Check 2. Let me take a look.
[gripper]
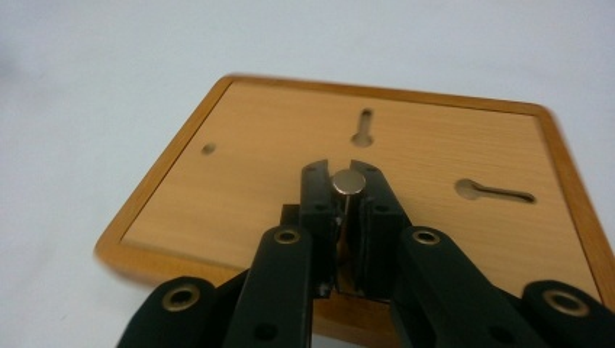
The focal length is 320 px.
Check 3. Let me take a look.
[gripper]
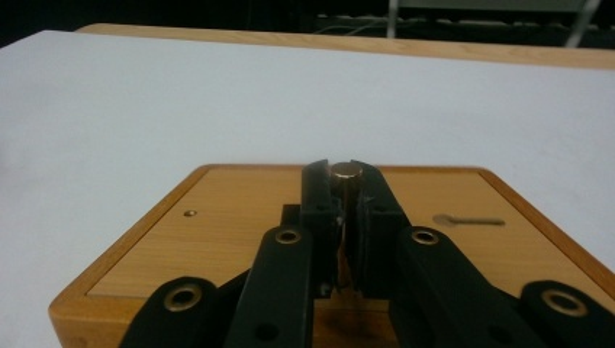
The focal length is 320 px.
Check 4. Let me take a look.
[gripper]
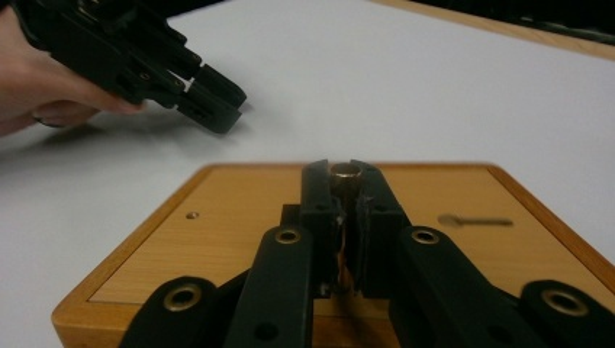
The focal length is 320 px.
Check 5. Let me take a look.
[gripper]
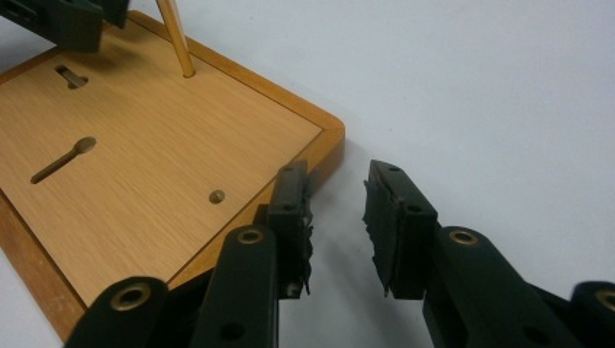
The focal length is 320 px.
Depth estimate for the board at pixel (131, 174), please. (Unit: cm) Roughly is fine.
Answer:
Maybe 13 cm.
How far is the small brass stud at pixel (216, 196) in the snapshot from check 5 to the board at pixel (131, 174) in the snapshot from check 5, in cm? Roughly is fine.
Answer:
Roughly 4 cm in a straight line.
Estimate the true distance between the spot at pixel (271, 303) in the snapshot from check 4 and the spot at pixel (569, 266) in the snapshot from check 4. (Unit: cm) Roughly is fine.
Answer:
It comes to 10 cm.
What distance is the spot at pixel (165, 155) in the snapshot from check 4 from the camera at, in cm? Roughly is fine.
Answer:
Depth: 24 cm.
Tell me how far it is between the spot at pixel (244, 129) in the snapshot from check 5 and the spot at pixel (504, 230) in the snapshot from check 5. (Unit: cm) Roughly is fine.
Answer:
Looks like 12 cm.
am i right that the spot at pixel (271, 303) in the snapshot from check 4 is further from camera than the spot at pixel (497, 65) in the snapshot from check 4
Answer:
No.
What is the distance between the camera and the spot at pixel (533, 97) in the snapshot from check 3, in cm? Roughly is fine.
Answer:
The depth is 27 cm.
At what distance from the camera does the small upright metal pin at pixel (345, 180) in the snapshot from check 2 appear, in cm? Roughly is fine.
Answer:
The small upright metal pin at pixel (345, 180) in the snapshot from check 2 sits about 9 cm away.
